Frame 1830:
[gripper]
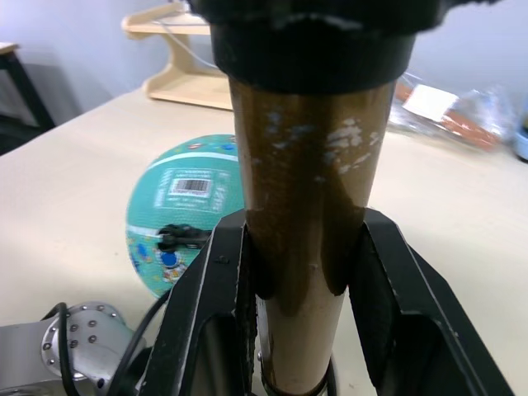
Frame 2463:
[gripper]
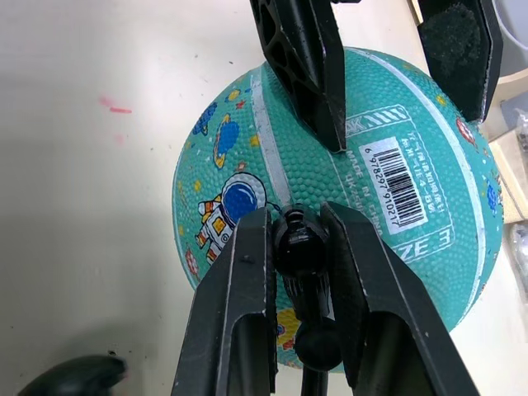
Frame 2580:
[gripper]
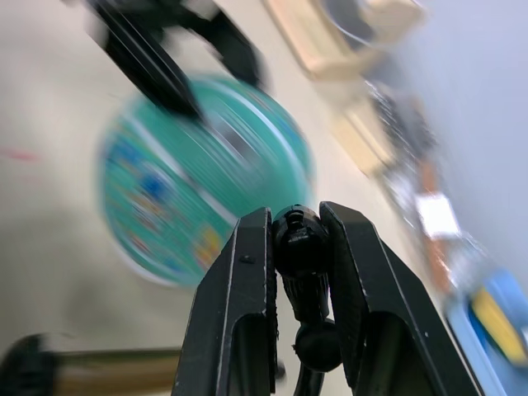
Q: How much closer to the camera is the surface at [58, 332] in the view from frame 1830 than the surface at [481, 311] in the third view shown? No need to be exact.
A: 27 centimeters
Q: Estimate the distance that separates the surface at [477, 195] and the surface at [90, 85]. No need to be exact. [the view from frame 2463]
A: 22 centimeters
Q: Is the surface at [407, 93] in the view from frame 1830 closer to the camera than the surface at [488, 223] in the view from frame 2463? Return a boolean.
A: False
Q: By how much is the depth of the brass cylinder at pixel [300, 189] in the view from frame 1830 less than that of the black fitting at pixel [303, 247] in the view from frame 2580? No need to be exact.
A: 3 centimeters
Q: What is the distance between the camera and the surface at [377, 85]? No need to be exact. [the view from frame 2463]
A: 12 centimeters
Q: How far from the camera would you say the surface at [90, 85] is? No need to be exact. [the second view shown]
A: 20 centimeters
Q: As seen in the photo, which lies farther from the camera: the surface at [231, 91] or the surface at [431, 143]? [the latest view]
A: The surface at [431, 143]
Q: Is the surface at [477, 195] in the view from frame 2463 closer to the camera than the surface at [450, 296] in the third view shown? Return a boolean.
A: True
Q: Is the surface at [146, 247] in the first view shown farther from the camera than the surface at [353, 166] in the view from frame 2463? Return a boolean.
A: True
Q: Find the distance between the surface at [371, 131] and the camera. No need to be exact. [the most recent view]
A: 52 centimeters
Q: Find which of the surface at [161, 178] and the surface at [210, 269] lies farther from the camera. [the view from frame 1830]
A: The surface at [161, 178]
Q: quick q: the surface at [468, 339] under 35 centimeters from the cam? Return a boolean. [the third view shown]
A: False
